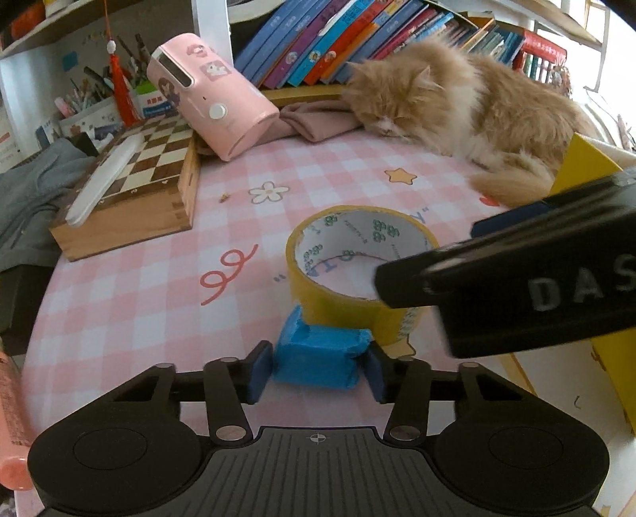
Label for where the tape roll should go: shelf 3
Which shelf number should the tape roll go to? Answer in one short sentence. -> The tape roll should go to shelf 3.
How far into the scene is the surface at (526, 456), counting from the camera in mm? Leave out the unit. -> 44
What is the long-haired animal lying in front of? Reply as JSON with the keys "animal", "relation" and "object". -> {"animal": "cat", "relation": "in front of", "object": "row of books"}
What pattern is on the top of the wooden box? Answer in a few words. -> A brown and cream checkerboard
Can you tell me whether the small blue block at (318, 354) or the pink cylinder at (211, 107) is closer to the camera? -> small blue block
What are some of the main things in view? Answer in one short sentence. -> In view are a ginger cat, a row of books, a roll of tape, a small blue object, a pink rounded device, a wooden box and a checked tablecloth.
